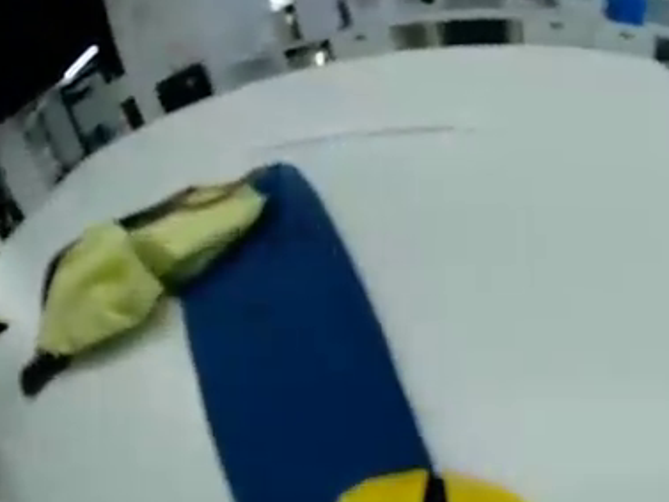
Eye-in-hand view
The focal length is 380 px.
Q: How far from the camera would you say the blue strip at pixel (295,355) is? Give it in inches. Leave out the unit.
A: 8
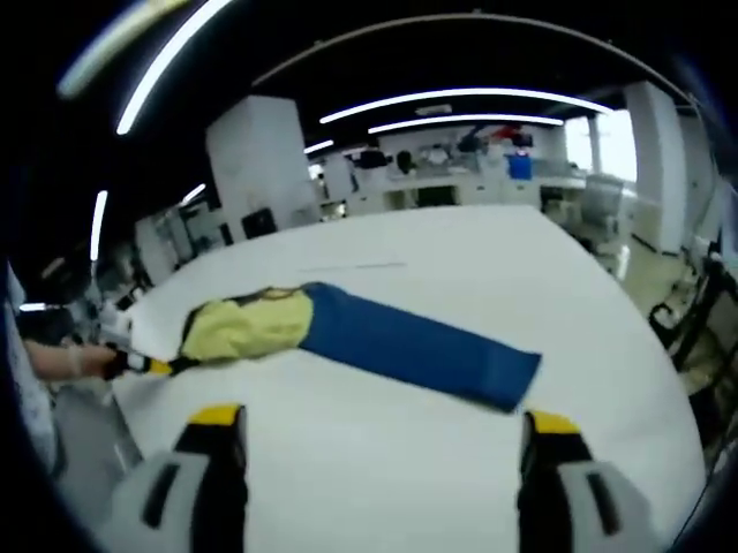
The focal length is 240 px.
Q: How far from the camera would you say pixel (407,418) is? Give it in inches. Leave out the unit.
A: 8
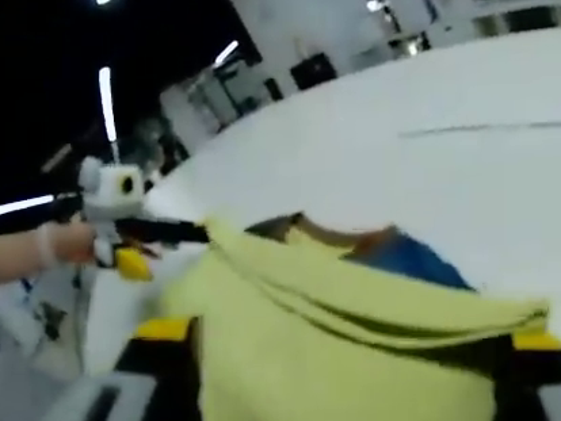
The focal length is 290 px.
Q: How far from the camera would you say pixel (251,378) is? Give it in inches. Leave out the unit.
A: 7
